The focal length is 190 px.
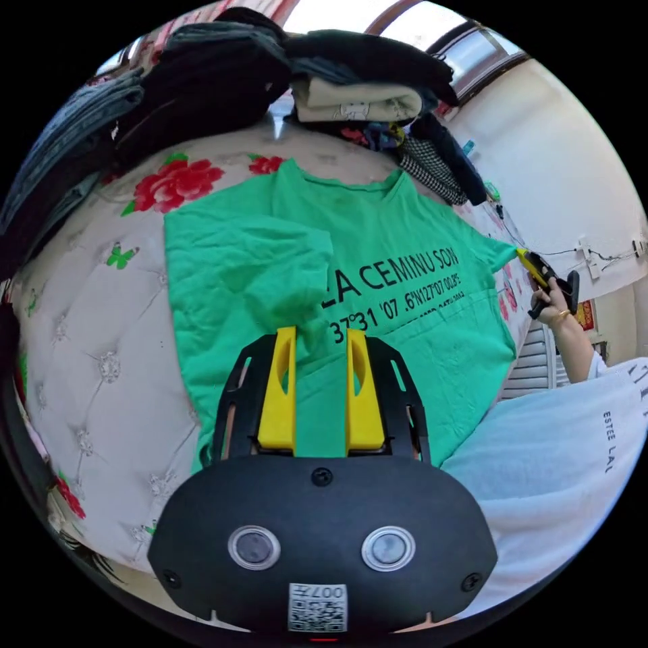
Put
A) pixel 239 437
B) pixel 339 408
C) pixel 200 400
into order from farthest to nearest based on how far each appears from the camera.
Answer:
pixel 339 408
pixel 200 400
pixel 239 437

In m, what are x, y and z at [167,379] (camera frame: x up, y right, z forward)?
(-0.058, -0.190, 0.174)

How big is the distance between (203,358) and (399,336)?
0.271m

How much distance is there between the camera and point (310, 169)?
33.3 cm

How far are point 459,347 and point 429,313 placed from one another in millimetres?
107

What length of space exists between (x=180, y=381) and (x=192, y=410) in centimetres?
3.8

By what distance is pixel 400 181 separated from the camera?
373 millimetres

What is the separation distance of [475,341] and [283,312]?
16.86 inches

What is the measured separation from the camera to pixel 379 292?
0.290 meters

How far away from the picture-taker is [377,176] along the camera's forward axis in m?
0.416

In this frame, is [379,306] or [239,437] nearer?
[239,437]

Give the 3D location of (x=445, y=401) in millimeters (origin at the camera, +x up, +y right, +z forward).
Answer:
(-132, 218, 294)

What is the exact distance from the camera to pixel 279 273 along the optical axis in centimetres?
22.4

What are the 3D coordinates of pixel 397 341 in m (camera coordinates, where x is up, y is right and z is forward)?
(-0.018, 0.109, 0.278)

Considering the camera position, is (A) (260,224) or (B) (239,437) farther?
(A) (260,224)

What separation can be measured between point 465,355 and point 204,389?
459mm

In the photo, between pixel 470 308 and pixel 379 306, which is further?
pixel 470 308

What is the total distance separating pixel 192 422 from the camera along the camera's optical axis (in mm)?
174

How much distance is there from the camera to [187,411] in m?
0.175

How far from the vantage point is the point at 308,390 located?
22.1 cm

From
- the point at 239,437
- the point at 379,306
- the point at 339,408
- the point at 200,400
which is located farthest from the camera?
the point at 379,306

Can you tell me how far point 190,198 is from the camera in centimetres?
22.6

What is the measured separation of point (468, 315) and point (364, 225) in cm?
31.8
